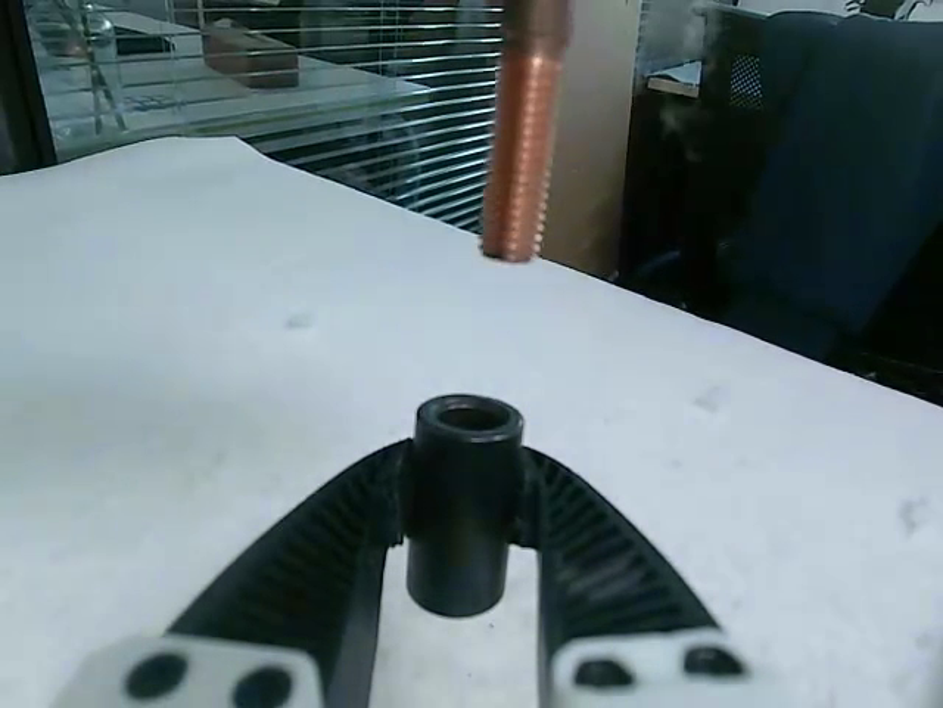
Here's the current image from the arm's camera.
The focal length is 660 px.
The longest measurement of the black sleeve is around 4 centimetres.
To fit around the black sleeve, the fingers should spread 2 centimetres.
